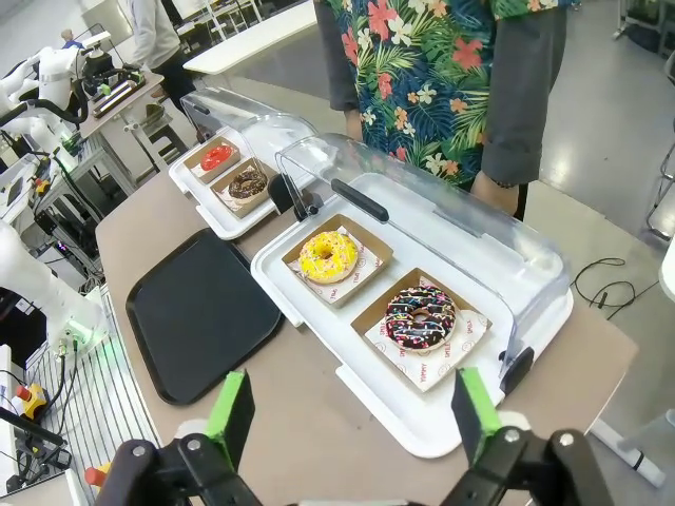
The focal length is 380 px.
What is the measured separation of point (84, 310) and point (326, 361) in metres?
0.664

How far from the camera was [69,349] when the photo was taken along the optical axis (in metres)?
0.808

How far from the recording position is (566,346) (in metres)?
0.391

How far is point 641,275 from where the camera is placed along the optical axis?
1.113m

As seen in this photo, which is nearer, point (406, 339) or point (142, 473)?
point (142, 473)

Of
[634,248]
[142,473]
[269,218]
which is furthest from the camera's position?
[634,248]

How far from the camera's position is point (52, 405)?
73.6 cm

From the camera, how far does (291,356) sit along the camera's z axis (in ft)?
1.827

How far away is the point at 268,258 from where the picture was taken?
0.635m

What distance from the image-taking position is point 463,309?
0.468 meters

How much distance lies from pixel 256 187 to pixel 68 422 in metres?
0.699

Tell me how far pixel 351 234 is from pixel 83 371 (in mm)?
715

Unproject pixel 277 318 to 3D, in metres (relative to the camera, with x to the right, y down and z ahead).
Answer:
(-0.082, 0.082, 0.583)

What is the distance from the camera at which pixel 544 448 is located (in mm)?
89

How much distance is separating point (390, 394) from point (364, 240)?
0.785 feet

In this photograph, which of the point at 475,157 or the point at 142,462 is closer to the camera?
the point at 142,462

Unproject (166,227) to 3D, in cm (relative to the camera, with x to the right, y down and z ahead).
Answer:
(-40.1, -9.2, 87.3)

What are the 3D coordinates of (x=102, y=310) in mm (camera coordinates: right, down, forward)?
(-591, 117, 872)

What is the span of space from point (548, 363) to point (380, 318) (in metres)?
0.225

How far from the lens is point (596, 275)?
121.1 centimetres

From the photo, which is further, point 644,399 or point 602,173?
point 602,173

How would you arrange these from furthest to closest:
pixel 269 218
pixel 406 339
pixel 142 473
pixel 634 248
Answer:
pixel 634 248
pixel 269 218
pixel 406 339
pixel 142 473

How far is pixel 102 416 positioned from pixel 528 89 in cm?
93.9
